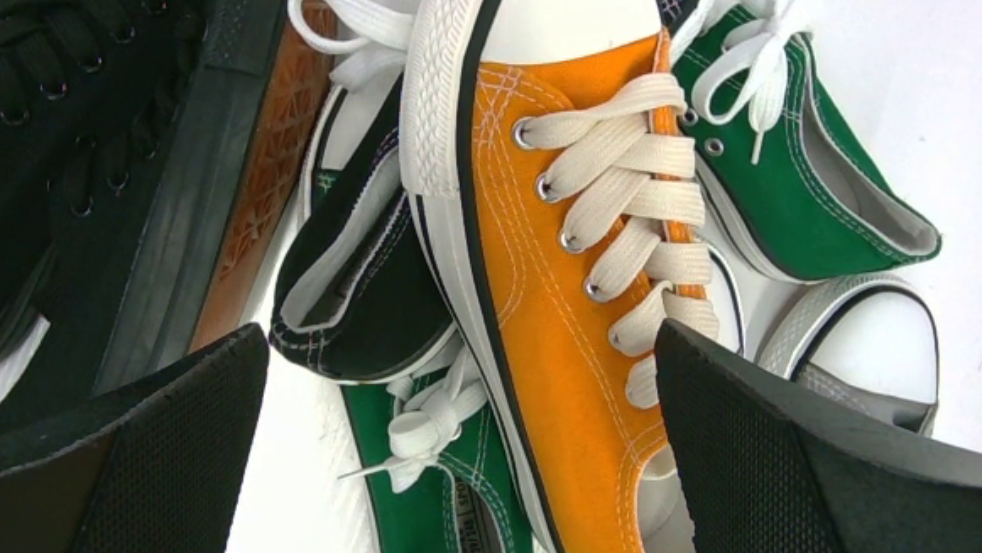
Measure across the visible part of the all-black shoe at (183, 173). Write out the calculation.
Actual span ≈ 6.8 cm
Edge pixels: (103, 142), (280, 212)
Apparent span = √((280 − 103)² + (212 − 142)²) = 190 px
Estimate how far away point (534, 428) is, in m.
0.217
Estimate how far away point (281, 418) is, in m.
0.299
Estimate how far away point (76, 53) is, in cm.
23.8
